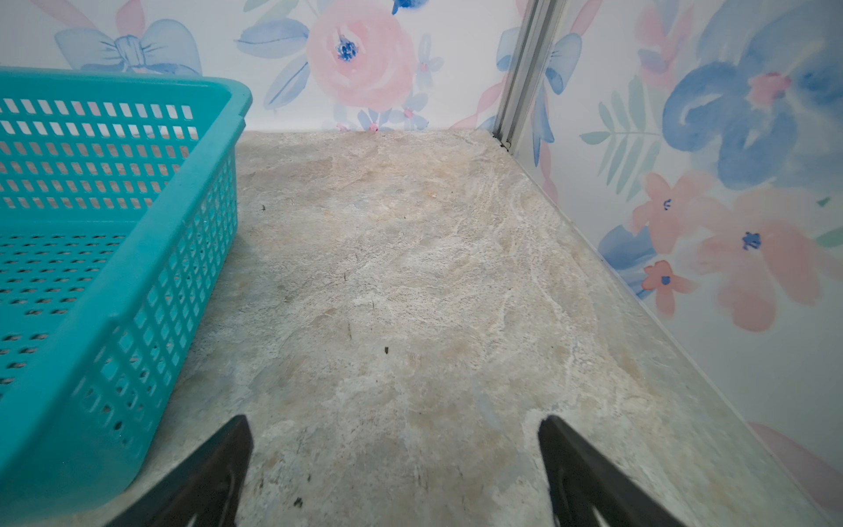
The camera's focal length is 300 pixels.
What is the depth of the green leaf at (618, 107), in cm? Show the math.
Physical span ≈ 4.2 cm
Endpoints: (613, 91), (626, 129)
Span in pixels = √((626 - 613)² + (129 - 91)²) = 40 px
Depth = focal length · physical span / span in pixels = 300 · 4.2 / 40 = 31.5 cm
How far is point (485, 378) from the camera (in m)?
0.200
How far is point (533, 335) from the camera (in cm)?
22.8
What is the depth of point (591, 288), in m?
0.275
